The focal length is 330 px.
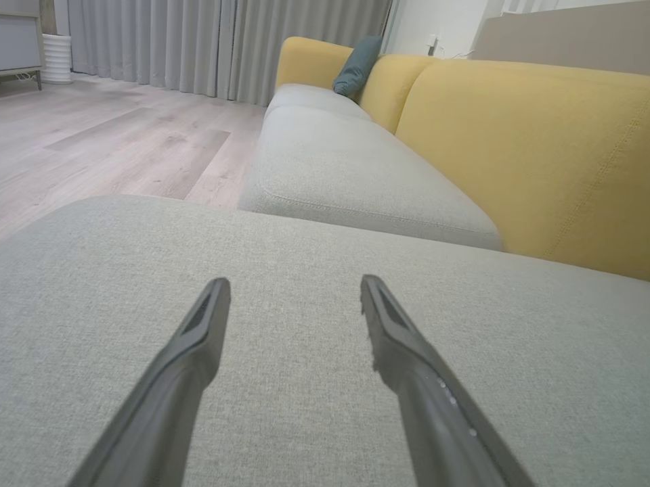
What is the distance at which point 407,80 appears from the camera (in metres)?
1.651

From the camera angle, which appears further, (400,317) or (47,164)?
(47,164)

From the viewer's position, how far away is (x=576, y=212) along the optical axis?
663 mm

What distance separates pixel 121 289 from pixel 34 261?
10.0 cm

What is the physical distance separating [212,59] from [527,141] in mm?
3461

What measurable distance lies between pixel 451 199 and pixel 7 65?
2.907 m

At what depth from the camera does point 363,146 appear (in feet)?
3.238

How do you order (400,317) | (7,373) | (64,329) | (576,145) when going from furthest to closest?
(576,145) → (64,329) → (7,373) → (400,317)

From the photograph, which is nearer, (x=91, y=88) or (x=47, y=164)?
(x=47, y=164)

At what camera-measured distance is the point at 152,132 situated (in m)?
1.955

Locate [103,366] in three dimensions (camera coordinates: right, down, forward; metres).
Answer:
(-0.148, 0.083, 0.203)

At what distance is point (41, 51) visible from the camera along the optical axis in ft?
7.538

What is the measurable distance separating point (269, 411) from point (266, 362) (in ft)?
0.121

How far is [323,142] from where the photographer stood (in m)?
0.943

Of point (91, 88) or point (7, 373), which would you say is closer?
point (7, 373)

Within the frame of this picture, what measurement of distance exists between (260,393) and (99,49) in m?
4.303

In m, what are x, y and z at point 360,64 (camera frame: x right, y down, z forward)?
(0.239, -1.222, 2.321)

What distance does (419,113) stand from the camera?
141.8cm

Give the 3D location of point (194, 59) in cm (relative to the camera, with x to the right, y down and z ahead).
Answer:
(-134.1, -190.2, 334.2)

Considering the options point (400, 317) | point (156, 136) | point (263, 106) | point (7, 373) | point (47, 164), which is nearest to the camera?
point (400, 317)

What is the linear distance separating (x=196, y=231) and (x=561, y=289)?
46.4cm

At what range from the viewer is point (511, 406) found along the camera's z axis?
0.252 meters

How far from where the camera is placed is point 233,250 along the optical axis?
0.353 m
